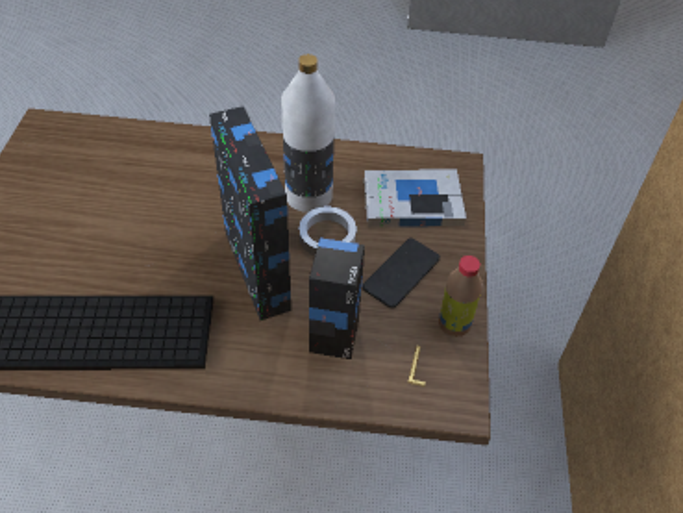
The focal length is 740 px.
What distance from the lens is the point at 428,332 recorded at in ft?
3.946

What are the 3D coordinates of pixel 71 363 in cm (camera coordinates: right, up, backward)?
(-40.4, -15.9, -113.8)

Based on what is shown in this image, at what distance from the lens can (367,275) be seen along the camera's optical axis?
1.271m

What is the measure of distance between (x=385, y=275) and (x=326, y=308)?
219 millimetres

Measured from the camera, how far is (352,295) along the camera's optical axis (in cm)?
103.3

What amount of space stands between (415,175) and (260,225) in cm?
45.6

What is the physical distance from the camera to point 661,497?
129.1cm

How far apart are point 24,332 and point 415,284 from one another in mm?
622

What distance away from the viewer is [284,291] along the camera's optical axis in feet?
3.844

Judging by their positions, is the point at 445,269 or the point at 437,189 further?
the point at 437,189

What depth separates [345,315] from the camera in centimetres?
107.6

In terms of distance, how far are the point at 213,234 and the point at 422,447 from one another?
899mm

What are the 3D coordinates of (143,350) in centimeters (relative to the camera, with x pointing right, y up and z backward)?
(-30.1, -14.2, -115.1)

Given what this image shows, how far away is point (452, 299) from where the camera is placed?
1.130 m

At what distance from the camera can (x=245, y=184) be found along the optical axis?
3.311ft
